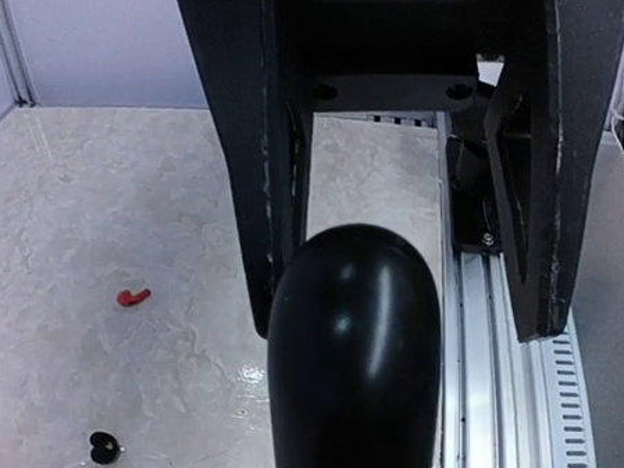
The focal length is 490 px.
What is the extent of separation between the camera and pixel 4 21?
68.8 centimetres

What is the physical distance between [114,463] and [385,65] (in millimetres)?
346

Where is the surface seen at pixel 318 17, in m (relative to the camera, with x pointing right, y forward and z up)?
(0.001, 0.113, 0.053)

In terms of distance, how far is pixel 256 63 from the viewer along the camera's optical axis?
0.092 m

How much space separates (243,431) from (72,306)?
216mm

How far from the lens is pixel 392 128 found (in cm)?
65.0

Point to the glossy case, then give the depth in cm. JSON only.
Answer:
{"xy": [350, 389], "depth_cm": 5.9}

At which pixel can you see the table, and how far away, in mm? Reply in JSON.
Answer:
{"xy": [11, 264], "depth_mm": 478}

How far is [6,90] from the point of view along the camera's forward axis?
75.5 cm

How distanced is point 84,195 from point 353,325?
22.69 inches

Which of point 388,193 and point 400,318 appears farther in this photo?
point 388,193

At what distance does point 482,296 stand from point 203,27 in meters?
0.403

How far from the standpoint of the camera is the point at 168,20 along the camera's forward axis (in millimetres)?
678

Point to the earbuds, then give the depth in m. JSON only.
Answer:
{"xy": [102, 446], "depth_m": 0.332}

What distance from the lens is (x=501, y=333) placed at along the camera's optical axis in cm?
40.8

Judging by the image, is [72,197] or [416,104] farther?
[72,197]

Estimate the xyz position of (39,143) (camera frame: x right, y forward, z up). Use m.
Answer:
(-0.407, 0.649, 0.136)

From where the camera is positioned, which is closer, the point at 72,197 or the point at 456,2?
the point at 456,2

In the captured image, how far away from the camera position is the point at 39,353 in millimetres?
399

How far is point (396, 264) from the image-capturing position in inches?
2.49
